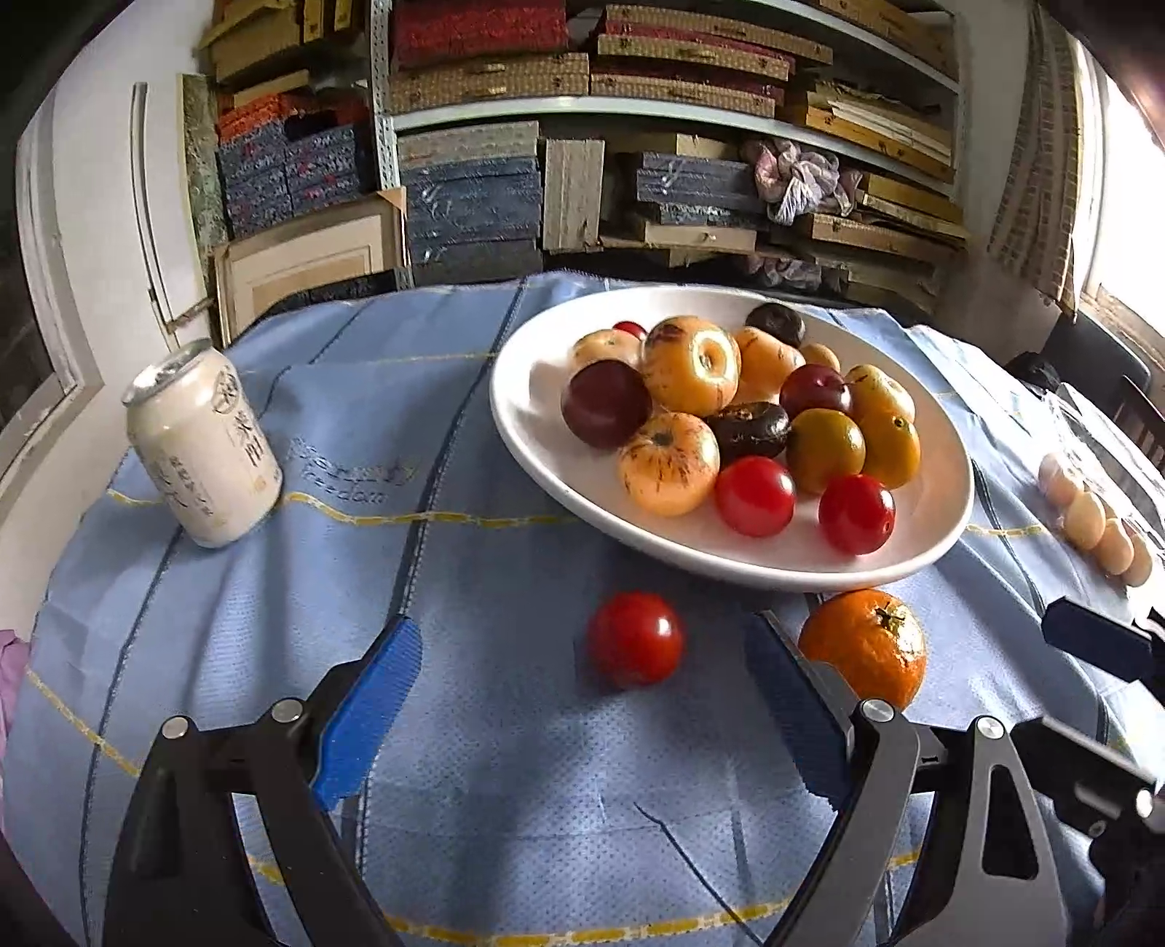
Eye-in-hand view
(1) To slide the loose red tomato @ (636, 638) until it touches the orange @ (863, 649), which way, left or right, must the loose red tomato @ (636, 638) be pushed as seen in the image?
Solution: Right.
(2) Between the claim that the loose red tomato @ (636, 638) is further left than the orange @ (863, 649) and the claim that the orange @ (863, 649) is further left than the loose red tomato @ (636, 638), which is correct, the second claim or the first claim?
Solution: The first claim.
